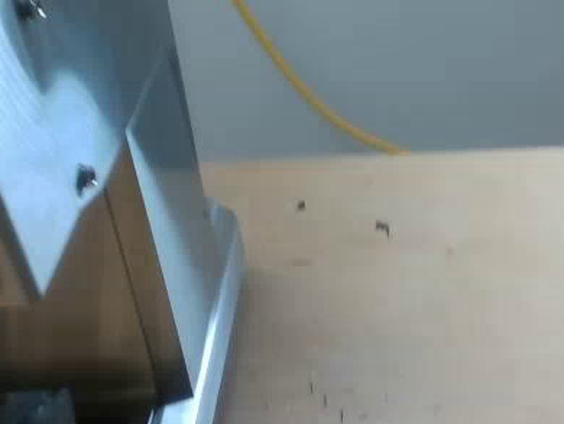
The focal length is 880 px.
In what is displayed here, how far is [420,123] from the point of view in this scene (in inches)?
50.84

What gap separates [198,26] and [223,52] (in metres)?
0.050

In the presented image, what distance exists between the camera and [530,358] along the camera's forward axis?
1.887ft

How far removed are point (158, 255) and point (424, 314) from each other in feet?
0.764

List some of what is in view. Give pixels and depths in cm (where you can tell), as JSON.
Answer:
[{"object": "desk", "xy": [421, 336], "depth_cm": 60.2}, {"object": "espresso machine", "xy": [61, 90], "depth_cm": 35.5}, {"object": "yellow cable", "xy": [287, 70]}]

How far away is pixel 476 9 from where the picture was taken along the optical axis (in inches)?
45.82

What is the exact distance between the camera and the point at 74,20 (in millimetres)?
372

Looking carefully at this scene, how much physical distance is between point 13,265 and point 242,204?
0.431 metres

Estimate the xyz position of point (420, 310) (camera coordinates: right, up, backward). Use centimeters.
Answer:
(9.8, -7.0, -62.2)

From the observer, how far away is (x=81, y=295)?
1.543 feet

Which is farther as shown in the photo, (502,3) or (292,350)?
(502,3)

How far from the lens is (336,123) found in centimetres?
130.0

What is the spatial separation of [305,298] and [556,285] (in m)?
0.180

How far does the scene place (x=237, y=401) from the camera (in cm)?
57.4

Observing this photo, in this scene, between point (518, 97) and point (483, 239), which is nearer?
point (483, 239)

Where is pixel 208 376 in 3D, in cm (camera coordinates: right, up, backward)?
(-4.4, -9.9, -53.0)

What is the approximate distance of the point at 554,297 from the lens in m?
0.617

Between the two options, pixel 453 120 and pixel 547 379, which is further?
pixel 453 120
